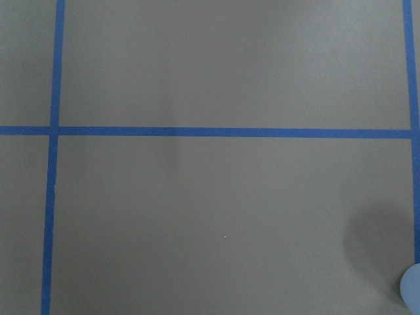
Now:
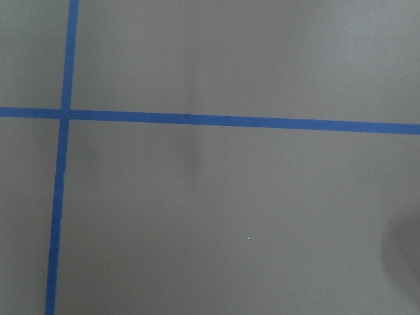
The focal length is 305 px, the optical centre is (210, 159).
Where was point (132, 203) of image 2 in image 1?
[119, 209]
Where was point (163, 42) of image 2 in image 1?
[142, 62]
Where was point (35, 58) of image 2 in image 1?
[25, 80]
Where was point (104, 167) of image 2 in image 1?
[92, 177]
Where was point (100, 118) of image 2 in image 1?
[87, 133]
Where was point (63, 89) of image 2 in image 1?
[51, 108]
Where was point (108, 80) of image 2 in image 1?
[93, 98]
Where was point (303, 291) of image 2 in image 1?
[275, 281]
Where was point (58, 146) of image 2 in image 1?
[48, 160]
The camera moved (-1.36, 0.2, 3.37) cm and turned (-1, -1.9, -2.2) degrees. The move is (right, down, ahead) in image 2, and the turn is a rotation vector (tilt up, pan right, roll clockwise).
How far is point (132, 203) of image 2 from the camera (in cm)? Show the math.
Same point in image 1: (119, 209)
Lens distortion: small
Corrected for the turn = (119, 209) rotated by (1, 1.9, 2.2) degrees = (128, 200)
Parallax in x = 128 - 132 = -4 px, too small to triangulate
Depth by eye: about 30.5 cm
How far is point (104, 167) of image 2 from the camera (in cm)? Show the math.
Same point in image 1: (92, 177)
Lens distortion: small
Corrected for the turn = (92, 177) rotated by (1, 1.9, 2.2) degrees = (103, 167)
Parallax in x = 103 - 104 = -1 px, too small to triangulate
Depth by eye: about 30.8 cm
